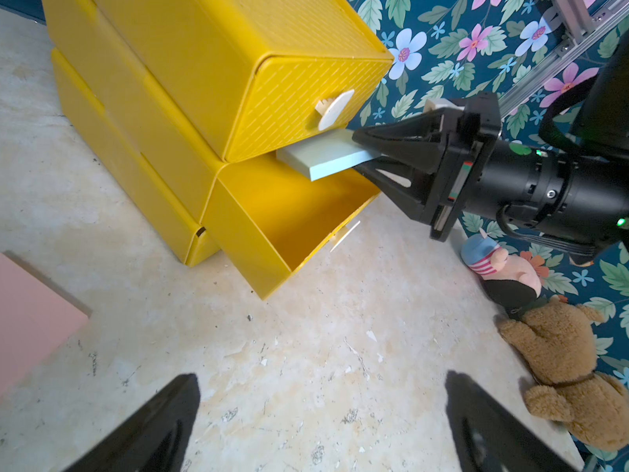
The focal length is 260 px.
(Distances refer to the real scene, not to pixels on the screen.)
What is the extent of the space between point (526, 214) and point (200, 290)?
0.294 meters

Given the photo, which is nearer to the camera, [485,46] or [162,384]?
[162,384]

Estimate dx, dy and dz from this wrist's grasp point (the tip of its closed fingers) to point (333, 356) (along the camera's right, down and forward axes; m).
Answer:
(0.020, 0.089, 0.231)

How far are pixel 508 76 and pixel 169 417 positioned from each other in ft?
2.753

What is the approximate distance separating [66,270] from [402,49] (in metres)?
0.594

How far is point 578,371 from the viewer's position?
480 millimetres

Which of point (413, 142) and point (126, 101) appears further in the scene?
point (126, 101)

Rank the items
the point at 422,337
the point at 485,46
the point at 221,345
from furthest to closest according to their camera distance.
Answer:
1. the point at 485,46
2. the point at 422,337
3. the point at 221,345

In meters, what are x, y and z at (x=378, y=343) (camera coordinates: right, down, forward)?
(0.092, 0.144, 0.372)

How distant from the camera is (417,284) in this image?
1.598 feet

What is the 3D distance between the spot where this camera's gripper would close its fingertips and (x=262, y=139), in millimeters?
144

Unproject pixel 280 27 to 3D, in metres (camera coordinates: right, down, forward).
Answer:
(-0.018, -0.108, 0.148)

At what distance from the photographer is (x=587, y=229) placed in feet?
0.542

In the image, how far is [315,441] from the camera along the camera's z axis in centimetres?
26.9

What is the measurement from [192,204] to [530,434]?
0.225 meters

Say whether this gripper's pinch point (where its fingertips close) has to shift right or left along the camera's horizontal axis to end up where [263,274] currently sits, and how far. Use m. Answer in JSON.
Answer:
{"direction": "left", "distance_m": 0.042}

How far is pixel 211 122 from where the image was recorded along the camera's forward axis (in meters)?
0.161

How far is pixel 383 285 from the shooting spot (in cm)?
43.5

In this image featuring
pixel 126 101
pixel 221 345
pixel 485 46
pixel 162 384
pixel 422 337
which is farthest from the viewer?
pixel 485 46

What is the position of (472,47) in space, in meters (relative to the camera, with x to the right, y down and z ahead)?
(0.327, -0.365, 0.530)

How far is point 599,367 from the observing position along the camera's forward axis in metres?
0.519

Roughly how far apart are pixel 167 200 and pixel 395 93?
1.740 ft

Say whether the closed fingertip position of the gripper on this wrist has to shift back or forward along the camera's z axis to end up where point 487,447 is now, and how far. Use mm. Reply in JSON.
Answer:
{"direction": "back", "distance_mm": 21}

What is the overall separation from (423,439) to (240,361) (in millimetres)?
261

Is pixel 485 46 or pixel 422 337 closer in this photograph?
pixel 422 337

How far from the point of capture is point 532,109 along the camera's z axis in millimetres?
626

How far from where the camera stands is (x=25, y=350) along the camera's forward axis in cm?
20.1
